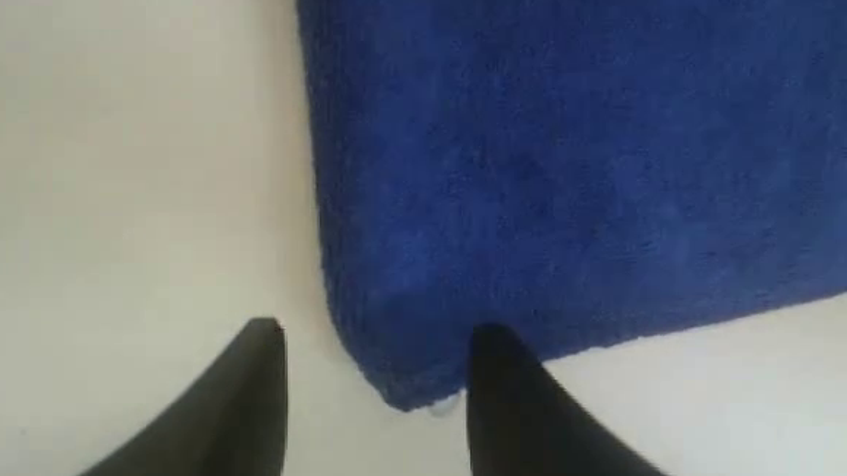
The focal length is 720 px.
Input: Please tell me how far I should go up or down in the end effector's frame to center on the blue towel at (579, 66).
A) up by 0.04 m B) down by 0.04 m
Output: A) up by 0.04 m
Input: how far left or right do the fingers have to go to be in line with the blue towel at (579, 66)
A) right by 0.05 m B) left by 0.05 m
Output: A) right by 0.05 m
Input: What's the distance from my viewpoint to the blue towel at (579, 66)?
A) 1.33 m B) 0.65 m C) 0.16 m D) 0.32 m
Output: C) 0.16 m
